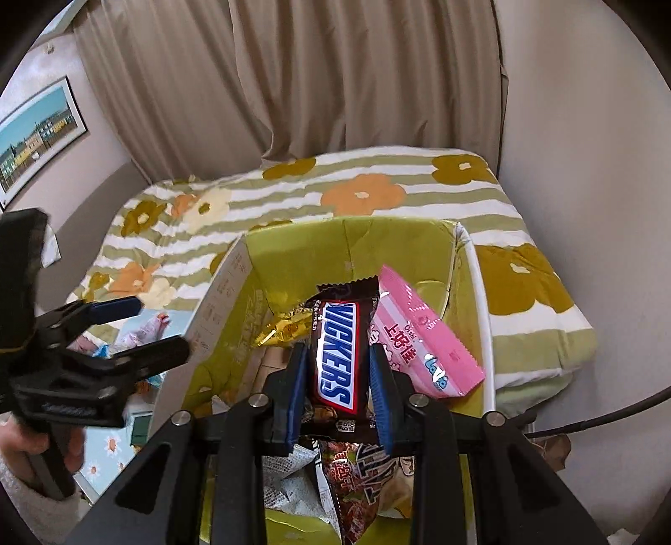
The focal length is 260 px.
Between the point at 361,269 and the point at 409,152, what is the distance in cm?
89.7

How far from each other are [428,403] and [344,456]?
0.369ft

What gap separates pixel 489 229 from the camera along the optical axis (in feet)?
1.989

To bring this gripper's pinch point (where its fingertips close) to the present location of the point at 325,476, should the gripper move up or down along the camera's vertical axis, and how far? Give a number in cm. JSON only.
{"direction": "down", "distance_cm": 9.3}

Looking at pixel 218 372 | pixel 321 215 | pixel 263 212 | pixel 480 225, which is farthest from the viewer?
pixel 263 212

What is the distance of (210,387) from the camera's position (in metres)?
0.229

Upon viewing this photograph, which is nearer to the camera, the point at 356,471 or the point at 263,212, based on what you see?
the point at 356,471

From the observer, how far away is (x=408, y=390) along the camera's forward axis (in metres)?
0.084

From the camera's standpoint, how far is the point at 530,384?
0.373 m

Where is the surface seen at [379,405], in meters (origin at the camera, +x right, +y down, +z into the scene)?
(0.015, 0.042, 0.082)

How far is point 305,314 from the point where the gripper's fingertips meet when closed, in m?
0.141

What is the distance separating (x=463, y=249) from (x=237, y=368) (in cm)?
27.0

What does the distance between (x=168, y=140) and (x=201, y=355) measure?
5.530 feet

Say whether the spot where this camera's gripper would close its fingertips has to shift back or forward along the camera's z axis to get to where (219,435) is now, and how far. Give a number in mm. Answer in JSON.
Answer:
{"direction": "back", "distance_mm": 65}

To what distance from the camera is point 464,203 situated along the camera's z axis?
0.701 metres

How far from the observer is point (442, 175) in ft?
2.706

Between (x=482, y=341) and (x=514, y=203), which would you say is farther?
(x=514, y=203)

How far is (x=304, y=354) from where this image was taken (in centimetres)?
10.5

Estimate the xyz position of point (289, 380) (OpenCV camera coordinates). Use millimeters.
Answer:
(-18, 34, 89)

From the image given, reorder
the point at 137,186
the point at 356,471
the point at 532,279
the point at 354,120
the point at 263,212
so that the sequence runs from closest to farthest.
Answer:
1. the point at 356,471
2. the point at 532,279
3. the point at 263,212
4. the point at 354,120
5. the point at 137,186

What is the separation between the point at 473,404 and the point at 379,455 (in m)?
0.071

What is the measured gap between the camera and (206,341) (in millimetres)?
233

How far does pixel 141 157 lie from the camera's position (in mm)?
1192

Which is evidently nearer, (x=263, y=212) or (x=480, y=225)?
(x=480, y=225)

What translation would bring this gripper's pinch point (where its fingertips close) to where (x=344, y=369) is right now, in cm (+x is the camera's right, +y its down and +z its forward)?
(0.2, -0.2, -2.6)

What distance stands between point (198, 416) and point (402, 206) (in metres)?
0.753

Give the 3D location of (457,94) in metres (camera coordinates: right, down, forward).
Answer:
(0.557, -0.884, 0.847)
